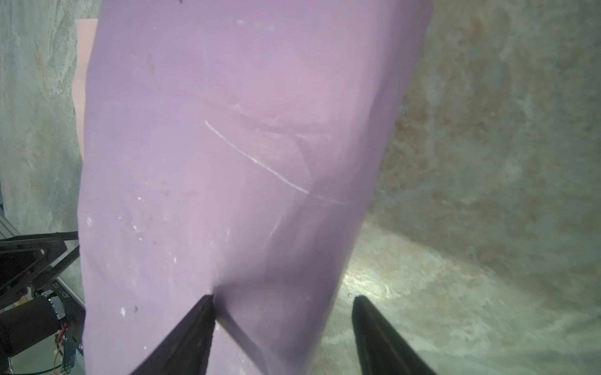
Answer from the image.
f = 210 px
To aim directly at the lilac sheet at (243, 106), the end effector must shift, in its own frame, up.
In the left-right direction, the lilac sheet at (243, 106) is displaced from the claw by 0.5in left.
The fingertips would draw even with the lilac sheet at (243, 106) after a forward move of 0.4in.
